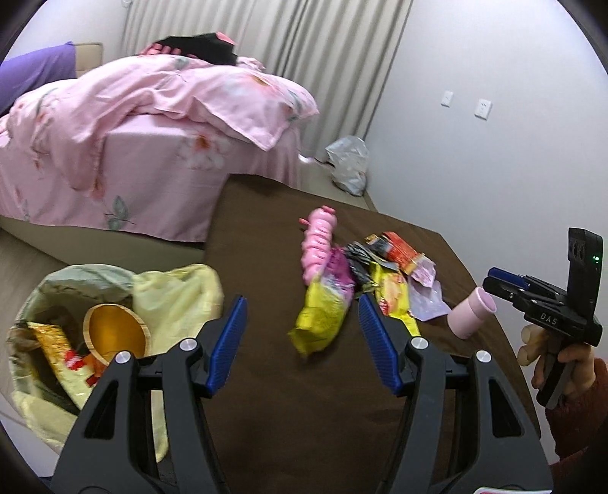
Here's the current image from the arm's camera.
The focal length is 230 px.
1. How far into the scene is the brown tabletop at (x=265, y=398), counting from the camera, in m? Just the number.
0.147
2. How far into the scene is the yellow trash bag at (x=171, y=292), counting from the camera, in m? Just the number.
0.182
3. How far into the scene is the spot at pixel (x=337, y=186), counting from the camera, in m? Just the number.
1.850
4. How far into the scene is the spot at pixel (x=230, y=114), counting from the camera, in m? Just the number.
0.331
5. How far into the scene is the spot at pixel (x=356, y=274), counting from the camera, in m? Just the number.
0.268
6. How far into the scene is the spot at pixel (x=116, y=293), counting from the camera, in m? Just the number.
0.195
